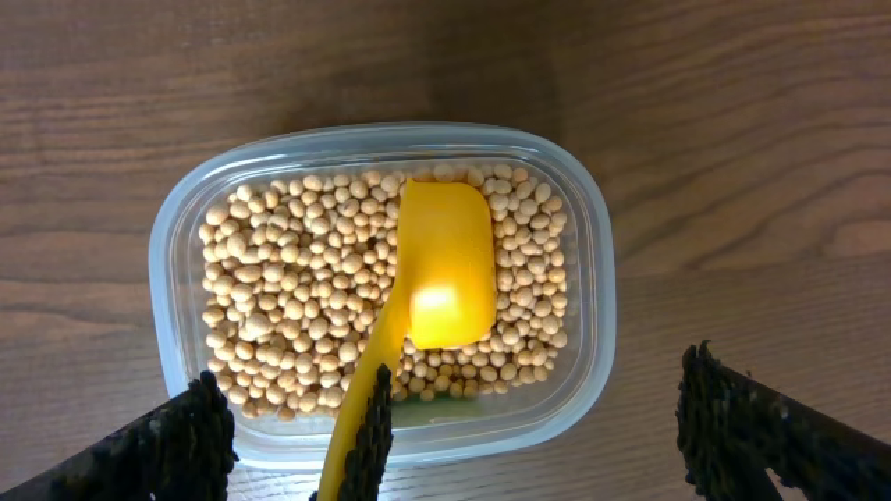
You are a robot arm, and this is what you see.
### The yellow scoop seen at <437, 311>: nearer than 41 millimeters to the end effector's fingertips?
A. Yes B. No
B

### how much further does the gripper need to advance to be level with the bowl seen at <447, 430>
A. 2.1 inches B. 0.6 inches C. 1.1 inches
A

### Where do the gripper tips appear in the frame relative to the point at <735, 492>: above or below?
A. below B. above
B

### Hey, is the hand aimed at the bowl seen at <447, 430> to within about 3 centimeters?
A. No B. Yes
A

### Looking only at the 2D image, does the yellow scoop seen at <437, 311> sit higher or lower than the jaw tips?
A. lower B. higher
B

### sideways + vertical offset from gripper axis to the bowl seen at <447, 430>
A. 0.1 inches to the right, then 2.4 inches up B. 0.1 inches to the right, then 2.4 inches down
B

